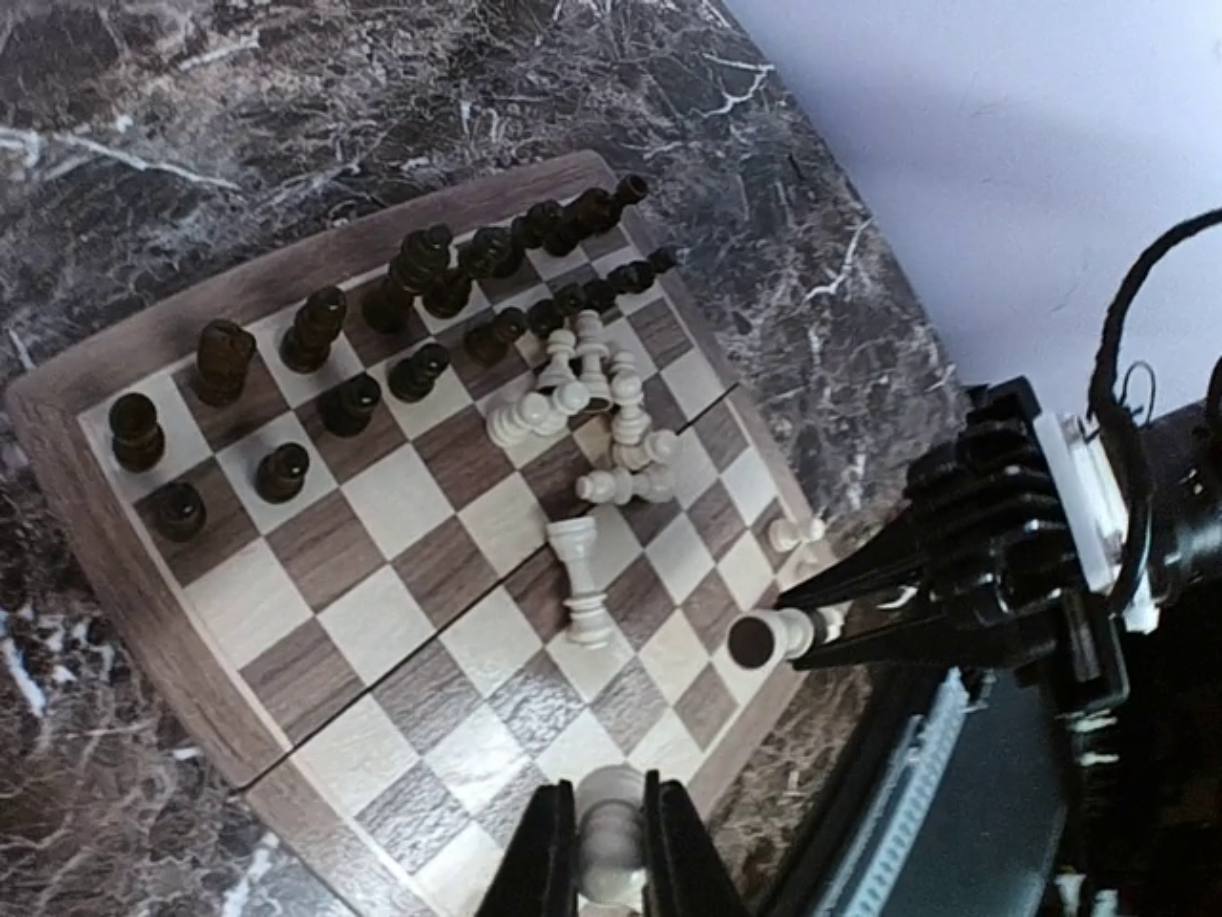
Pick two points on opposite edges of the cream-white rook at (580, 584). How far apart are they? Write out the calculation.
Physical size ≈ 4.7 cm
Edge pixels: (569, 521), (591, 647)
Size in pixels = √((591 - 569)² + (647 - 521)²) = 128 px
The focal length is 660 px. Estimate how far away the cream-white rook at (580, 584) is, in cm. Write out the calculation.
Distance from the camera = focal length · physical size / size in pixels = 660 · 4.7 / 128 = 24.2 cm
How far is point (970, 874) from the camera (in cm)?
42.5
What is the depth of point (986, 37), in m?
0.45
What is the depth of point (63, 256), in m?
0.18
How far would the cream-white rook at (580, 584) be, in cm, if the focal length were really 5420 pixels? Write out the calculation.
Distance from the camera = focal length · physical size / size in pixels = 5420 · 4.7 / 128 = 199.0 cm
